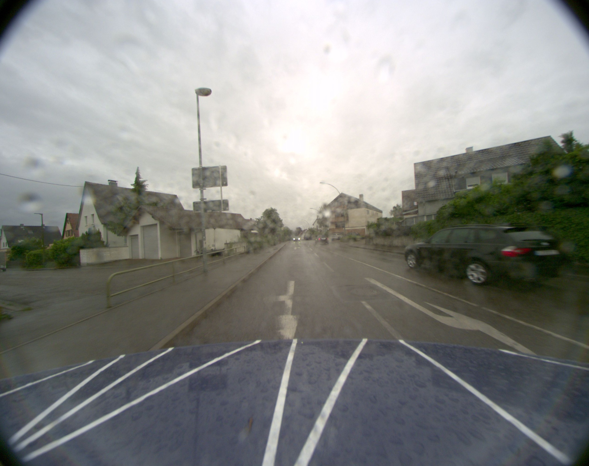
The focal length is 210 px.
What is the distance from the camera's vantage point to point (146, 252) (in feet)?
67.7

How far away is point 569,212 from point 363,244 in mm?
16331

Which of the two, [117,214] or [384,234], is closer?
[384,234]

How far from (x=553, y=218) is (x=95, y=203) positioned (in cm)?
3874

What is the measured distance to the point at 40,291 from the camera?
331 inches

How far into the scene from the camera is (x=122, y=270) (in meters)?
14.3

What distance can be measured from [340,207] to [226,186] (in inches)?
1715

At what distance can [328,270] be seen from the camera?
9.09 m

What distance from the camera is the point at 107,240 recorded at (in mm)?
24874

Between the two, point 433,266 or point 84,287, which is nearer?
point 433,266

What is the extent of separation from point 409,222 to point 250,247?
1362 cm

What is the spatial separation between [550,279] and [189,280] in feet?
33.4

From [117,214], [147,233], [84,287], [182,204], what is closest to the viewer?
[84,287]

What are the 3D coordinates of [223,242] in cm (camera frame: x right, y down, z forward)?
(-636, 64, 1825)

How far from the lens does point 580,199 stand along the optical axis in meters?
7.03

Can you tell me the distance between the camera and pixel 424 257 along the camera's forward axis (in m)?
7.49

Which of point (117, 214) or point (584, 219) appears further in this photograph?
point (117, 214)

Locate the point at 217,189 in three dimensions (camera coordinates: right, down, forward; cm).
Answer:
(-338, -197, 894)

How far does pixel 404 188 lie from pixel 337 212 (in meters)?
16.5

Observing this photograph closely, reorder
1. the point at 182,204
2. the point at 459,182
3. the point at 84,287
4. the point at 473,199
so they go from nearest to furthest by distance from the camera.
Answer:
the point at 84,287 → the point at 473,199 → the point at 459,182 → the point at 182,204

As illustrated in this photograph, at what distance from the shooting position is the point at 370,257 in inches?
499

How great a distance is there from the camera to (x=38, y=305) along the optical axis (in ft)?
20.3

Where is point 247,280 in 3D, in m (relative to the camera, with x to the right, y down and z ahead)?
(-1.76, 1.65, 7.55)
